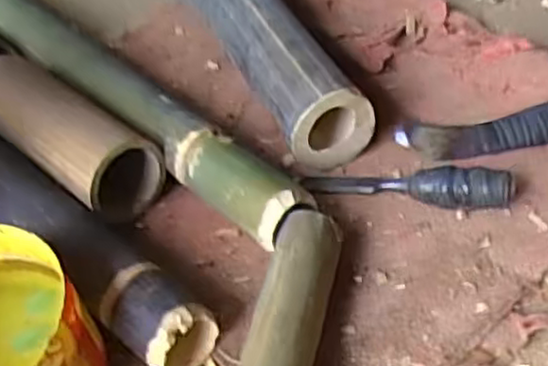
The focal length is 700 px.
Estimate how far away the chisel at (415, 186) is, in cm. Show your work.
Endpoints: (305, 188), (517, 188)
True size: about 19.1 cm
Apparent size = 517 - 305 = 212 px
Depth = focal length * true size / apparent size = 700 * 19.1 / 212 = 63.1 cm
